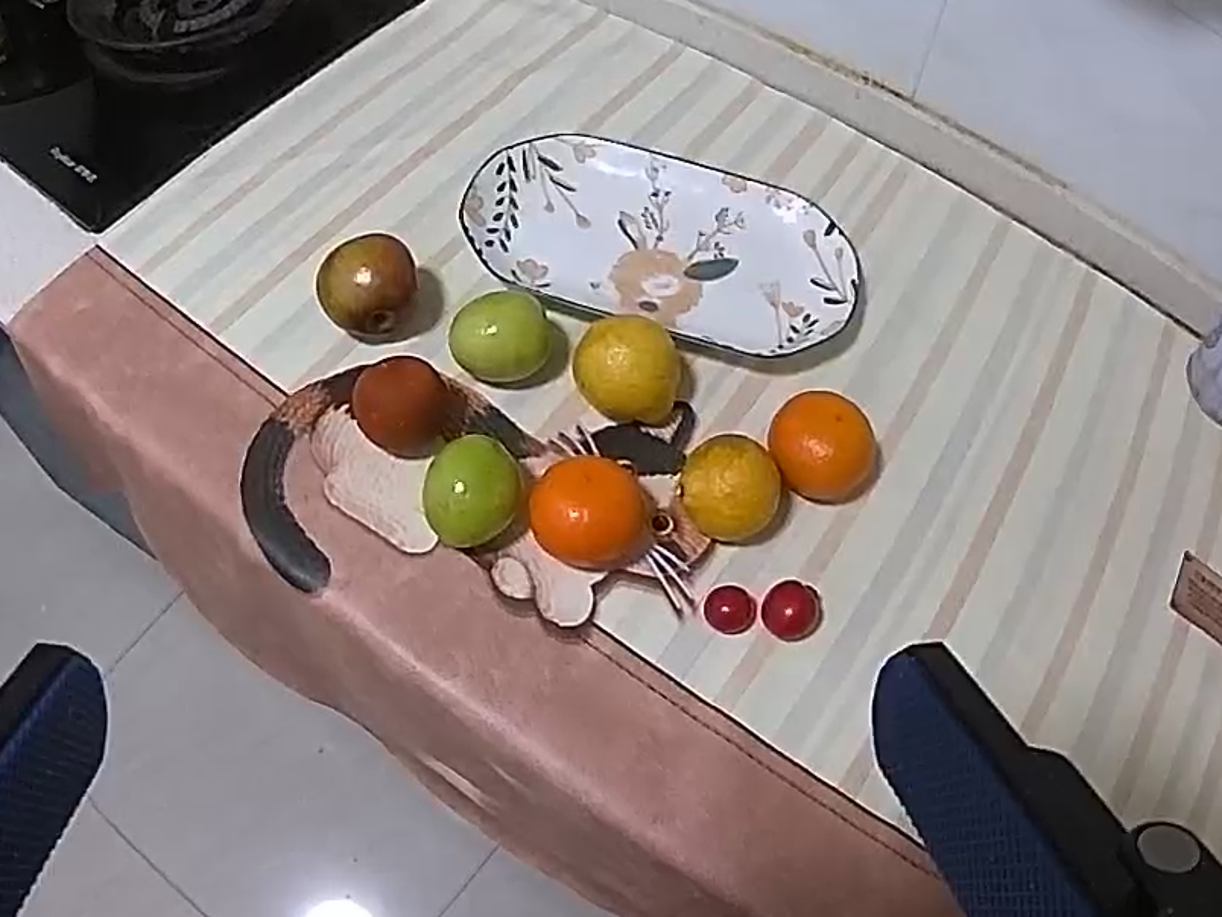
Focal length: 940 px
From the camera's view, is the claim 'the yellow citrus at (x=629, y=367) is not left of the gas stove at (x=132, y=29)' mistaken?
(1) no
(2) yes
(1)
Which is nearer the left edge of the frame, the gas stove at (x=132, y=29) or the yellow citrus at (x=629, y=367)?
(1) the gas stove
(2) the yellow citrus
(1)
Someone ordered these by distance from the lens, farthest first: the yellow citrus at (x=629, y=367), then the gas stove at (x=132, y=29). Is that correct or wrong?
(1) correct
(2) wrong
(2)
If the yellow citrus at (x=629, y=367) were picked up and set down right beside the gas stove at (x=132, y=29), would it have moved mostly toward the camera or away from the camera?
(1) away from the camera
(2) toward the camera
(1)
